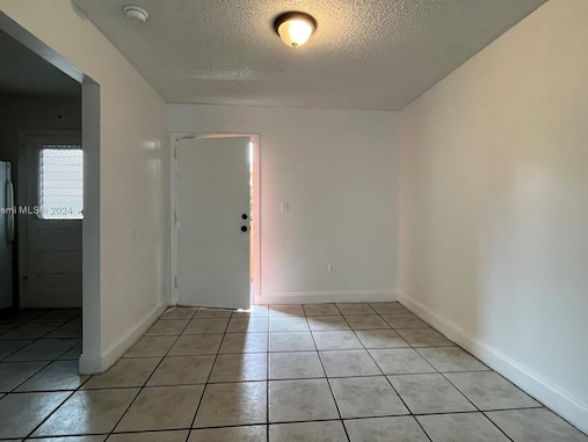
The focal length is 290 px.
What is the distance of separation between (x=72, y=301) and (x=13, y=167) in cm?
157

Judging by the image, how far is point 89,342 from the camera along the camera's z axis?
199cm

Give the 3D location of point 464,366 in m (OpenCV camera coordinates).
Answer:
(1.19, 1.01, 2.09)

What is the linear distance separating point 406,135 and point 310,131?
1088 mm

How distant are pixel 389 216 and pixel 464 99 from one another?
5.01ft

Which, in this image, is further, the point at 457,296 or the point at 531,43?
the point at 457,296

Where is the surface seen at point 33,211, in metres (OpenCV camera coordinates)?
(-2.82, -0.11, 3.18)

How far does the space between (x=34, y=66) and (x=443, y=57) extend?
3346 mm

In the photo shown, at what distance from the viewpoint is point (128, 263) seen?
2.37 meters

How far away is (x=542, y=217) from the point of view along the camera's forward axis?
5.51 feet

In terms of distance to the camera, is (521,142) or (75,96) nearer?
(521,142)

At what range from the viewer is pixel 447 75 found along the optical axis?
2.50 meters

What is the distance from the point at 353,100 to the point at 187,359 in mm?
2854

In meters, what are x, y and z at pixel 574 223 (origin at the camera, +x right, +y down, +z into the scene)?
(1.43, 0.01, 1.50)

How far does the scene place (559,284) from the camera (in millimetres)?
1591

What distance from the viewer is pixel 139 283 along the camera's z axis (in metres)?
2.60

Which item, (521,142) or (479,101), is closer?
(521,142)

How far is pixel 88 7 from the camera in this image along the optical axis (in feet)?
5.39

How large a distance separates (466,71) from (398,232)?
5.96ft

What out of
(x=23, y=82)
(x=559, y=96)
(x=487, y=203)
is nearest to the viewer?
(x=559, y=96)

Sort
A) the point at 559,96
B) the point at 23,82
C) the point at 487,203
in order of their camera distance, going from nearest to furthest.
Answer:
the point at 559,96
the point at 487,203
the point at 23,82

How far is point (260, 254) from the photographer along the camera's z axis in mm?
3419

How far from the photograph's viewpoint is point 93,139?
1.92m
